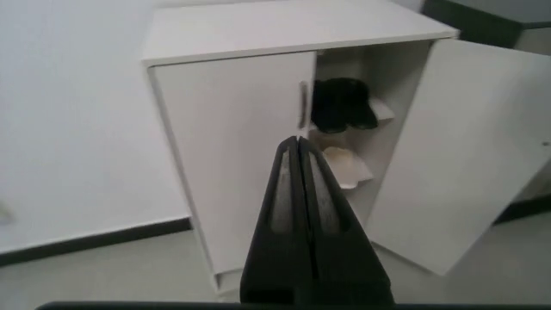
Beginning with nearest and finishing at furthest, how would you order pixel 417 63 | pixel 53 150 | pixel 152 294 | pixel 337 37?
pixel 337 37
pixel 417 63
pixel 53 150
pixel 152 294

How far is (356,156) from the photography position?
74.4cm

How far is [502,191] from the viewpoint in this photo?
0.487 meters

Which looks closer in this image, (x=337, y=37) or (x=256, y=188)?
(x=337, y=37)

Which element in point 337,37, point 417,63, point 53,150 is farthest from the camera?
point 53,150

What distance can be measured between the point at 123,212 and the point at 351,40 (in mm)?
756

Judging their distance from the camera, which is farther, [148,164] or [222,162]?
[148,164]

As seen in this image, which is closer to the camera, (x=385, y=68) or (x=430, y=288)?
(x=385, y=68)

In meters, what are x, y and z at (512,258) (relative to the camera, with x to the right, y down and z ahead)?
(0.742, 0.313, 0.872)

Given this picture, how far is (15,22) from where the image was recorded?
46.3cm

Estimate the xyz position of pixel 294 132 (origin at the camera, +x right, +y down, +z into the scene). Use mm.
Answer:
(31, -41, 441)

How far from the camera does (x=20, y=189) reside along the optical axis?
67.0 centimetres

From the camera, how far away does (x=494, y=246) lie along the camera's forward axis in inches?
35.35

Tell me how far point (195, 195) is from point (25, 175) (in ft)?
1.577

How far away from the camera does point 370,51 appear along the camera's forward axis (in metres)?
0.614

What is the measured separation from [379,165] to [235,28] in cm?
44.3

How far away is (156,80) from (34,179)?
563mm

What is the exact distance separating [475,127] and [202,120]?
42.7cm

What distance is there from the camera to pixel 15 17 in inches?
18.09

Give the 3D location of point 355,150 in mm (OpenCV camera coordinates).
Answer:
(216, -22, 752)

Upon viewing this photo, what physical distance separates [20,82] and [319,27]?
0.553 m

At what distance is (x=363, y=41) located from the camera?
0.366m

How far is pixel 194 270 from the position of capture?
2.701ft
